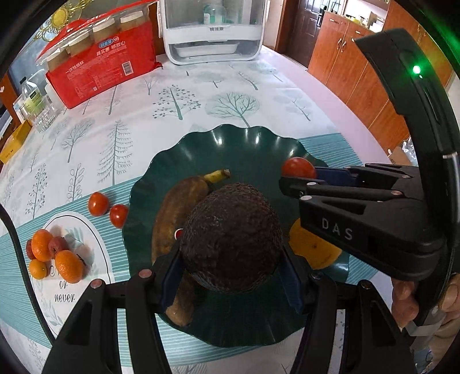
- Which has the larger distance to the camera, the dark green scalloped plate near 258,317 or the dark brown fruit near 232,242?
- The dark green scalloped plate.
- Jaw opening for the dark brown fruit near 232,242 in metres?
- 0.057m.
- Judging from the image, how far is the dark brown fruit near 232,242 from the dark green scalloped plate near 258,317 in metres?
- 0.100m.
